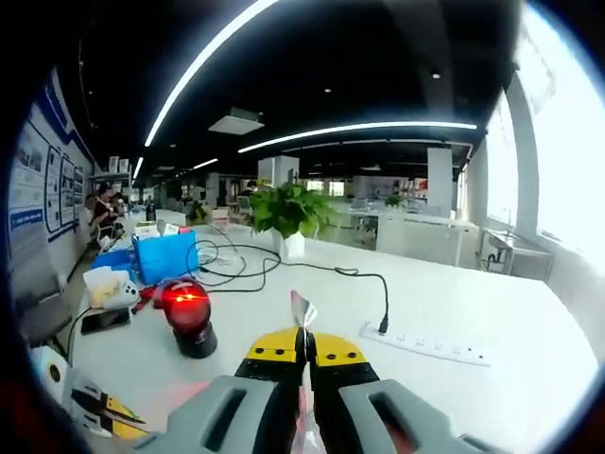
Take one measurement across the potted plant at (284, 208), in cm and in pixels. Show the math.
Physical span ≈ 24.7 cm
Edges: (266, 191), (312, 235)
Span in the image = √((312 − 266)² + (235 − 191)²) = 64 px
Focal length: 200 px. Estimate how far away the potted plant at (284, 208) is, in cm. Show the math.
Distance from the camera = focal length × physical span ÷ span in the image = 200 × 24.7 ÷ 64 = 77.2 cm
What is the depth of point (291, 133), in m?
4.197
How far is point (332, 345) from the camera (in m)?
0.085
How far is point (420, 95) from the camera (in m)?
2.230
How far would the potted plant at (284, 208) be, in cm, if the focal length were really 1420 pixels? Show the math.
Distance from the camera = focal length × physical span ÷ span in the image = 1420 × 24.7 ÷ 64 = 548.0 cm
